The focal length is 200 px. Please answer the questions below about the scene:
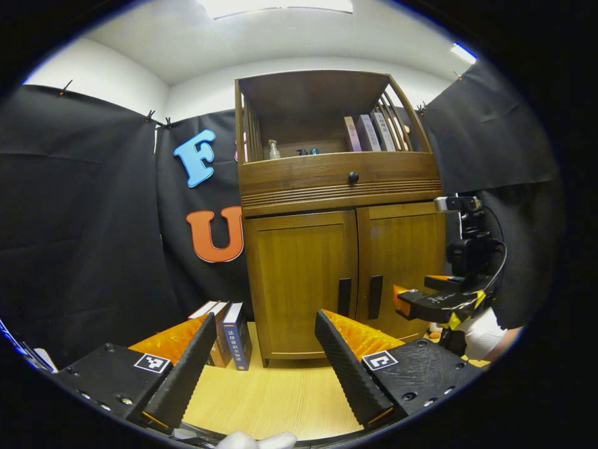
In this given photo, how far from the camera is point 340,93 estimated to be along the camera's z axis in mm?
609

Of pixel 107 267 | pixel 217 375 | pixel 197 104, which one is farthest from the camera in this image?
pixel 197 104

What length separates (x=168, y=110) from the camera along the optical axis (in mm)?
994

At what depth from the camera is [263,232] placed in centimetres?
45.0

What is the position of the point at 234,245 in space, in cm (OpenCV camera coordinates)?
(-30.1, 11.2, 89.4)

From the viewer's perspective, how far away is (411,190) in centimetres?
44.4

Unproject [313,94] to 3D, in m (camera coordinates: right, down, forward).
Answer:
(0.079, -0.560, 0.610)

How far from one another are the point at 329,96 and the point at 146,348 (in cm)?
88.6

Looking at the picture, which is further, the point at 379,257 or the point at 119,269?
the point at 119,269

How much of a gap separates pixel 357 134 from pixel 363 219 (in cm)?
47.8

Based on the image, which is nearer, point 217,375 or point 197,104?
point 217,375

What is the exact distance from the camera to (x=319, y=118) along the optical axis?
0.795m

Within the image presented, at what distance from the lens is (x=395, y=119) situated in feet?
1.990

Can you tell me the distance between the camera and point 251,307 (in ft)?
2.962

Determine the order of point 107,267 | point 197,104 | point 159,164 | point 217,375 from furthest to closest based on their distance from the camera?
1. point 197,104
2. point 159,164
3. point 107,267
4. point 217,375

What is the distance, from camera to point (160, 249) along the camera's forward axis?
0.793 meters

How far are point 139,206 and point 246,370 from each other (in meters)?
0.903

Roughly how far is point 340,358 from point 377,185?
434mm

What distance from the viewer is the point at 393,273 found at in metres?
0.459

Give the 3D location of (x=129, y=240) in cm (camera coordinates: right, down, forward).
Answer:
(-72.2, 7.7, 63.0)

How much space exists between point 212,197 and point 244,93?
22.43 inches

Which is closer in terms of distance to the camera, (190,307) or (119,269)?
(119,269)

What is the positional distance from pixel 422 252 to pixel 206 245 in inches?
34.74
